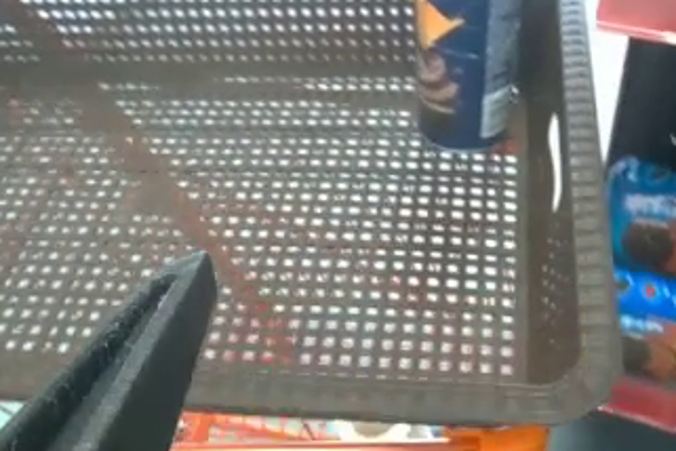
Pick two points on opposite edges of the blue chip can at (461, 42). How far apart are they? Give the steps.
Real size ≈ 5.6 cm
Endpoints: (418, 42), (517, 42)
Size in the image = 517 - 418 = 99 px
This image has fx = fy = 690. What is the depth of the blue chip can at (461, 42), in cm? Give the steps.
Distance from the camera = focal length · real size / size in the image = 690 · 5.6 / 99 = 39.0 cm
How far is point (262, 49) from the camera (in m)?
0.506
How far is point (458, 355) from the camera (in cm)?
35.6
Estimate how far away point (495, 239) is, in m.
0.401
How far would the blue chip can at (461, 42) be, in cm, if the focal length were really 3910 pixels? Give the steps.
Distance from the camera = focal length · real size / size in the image = 3910 · 5.6 / 99 = 221.2 cm
